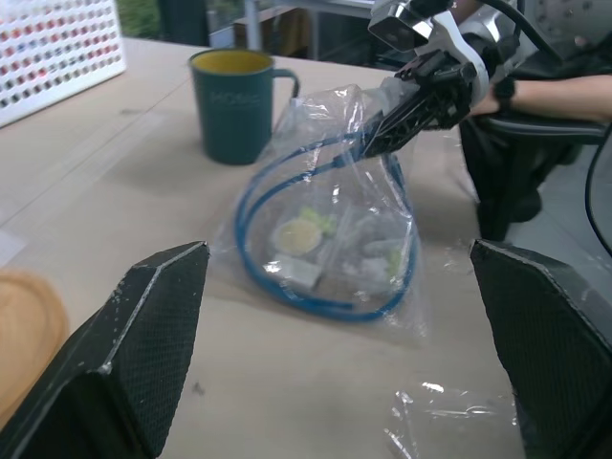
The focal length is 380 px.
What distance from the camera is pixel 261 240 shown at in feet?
0.951

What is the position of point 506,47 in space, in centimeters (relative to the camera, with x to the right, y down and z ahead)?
(14.5, -13.5, 27.5)

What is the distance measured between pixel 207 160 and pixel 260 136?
0.201 ft

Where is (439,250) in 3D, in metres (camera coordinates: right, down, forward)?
(0.103, 0.014, 0.297)

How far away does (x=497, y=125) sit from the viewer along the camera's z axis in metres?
0.753

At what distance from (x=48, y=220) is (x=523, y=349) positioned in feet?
1.137

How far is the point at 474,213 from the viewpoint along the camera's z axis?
0.344m

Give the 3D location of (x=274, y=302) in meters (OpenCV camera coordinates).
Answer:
(-0.022, 0.047, 0.254)

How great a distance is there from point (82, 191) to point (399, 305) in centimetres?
29.1

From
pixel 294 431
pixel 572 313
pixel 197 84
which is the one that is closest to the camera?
pixel 572 313

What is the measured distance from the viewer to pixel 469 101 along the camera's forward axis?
272mm

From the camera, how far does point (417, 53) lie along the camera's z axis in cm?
28.2

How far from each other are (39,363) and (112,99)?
397 mm

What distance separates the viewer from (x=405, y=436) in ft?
0.631

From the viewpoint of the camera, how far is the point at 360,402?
0.205 m

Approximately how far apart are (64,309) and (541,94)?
33.60 inches

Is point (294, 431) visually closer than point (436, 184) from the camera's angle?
Yes

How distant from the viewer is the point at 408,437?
192mm

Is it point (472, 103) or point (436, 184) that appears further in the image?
point (436, 184)

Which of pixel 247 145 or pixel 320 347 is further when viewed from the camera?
pixel 247 145

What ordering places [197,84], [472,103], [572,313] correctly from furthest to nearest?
[197,84] → [472,103] → [572,313]

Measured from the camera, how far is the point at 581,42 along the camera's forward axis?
28.6 cm

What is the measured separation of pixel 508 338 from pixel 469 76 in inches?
9.03
